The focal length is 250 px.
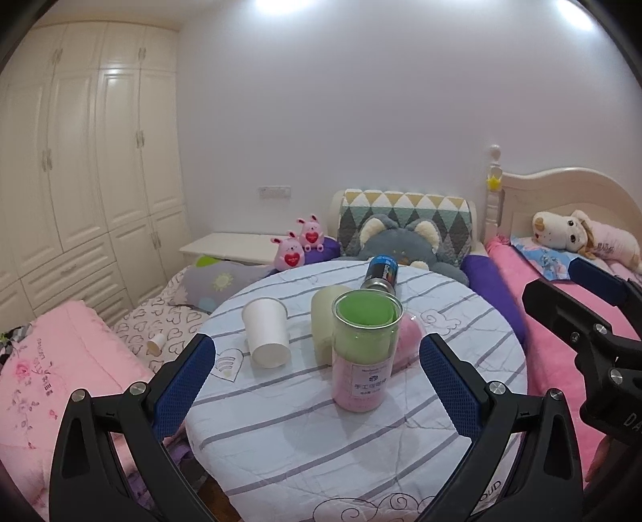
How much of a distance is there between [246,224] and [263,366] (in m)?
1.59

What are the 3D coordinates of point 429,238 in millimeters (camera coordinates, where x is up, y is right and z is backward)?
(111, 505, -1011)

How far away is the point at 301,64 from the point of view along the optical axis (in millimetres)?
1153

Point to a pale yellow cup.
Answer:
(326,317)

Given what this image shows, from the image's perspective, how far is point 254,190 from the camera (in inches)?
64.86

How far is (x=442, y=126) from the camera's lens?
1.02 meters

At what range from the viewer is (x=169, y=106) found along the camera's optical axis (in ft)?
5.09

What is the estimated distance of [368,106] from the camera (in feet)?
3.73

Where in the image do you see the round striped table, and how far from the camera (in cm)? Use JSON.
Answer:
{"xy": [305, 454], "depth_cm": 20.3}

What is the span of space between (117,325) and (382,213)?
1.61m

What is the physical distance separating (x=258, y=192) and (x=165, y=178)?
2.964 ft

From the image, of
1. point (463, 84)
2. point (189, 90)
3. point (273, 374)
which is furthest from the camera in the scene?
point (189, 90)

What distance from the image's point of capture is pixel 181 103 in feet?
5.19

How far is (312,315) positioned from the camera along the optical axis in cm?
36.3

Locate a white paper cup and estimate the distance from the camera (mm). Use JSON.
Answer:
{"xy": [267, 337], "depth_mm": 313}

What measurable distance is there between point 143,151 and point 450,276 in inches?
86.37

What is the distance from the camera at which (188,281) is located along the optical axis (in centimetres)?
129.7

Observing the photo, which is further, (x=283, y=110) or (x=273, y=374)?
(x=283, y=110)

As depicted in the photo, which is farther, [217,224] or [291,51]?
[217,224]

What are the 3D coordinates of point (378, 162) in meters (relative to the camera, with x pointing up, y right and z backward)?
(0.555, 0.350, -1.255)
